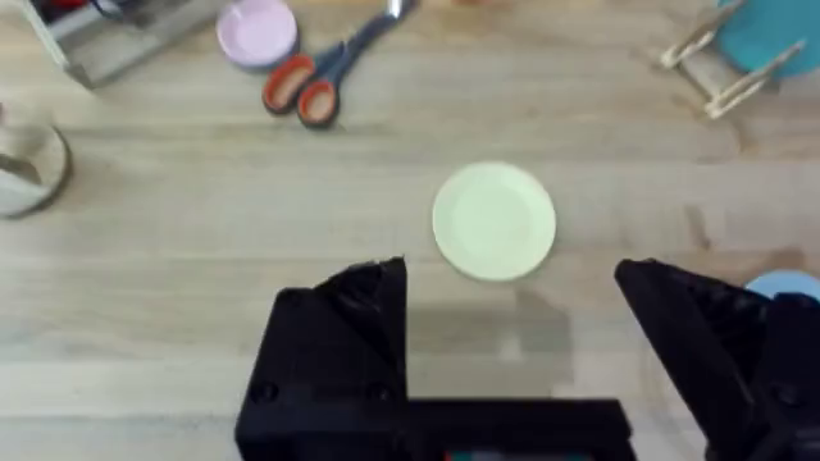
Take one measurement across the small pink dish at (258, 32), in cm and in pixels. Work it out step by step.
Physical size ~ 8.4 cm
Edge pixels: (217, 36), (300, 36)
Apparent size = 300 - 217 = 83 px
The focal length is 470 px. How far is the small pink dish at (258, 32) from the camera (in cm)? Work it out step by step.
Depth = focal length * physical size / apparent size = 470 * 8.4 / 83 = 47.6 cm
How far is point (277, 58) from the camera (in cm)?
47.0
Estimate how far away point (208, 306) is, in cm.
42.5
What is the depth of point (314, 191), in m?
0.451
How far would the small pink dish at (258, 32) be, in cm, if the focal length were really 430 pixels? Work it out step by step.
Depth = focal length * physical size / apparent size = 430 * 8.4 / 83 = 43.5 cm
